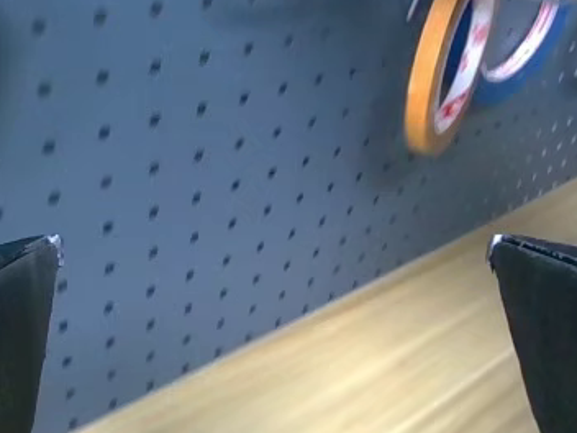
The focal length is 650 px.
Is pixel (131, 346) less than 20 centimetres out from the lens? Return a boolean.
false
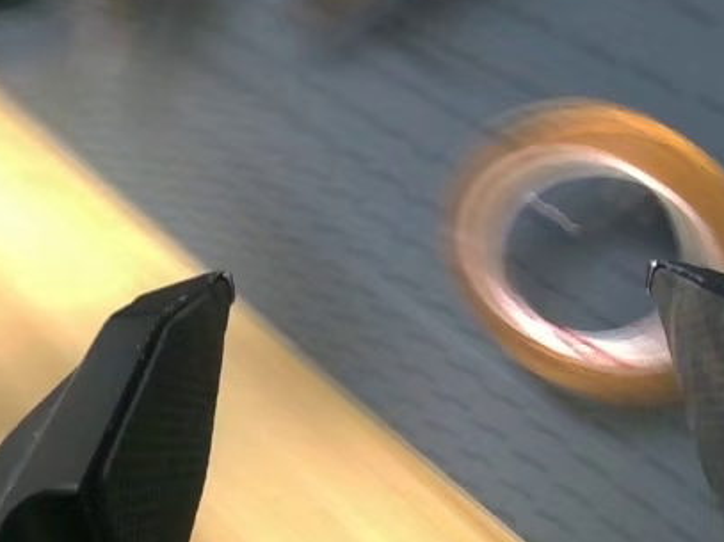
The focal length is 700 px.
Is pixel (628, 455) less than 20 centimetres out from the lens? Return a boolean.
false
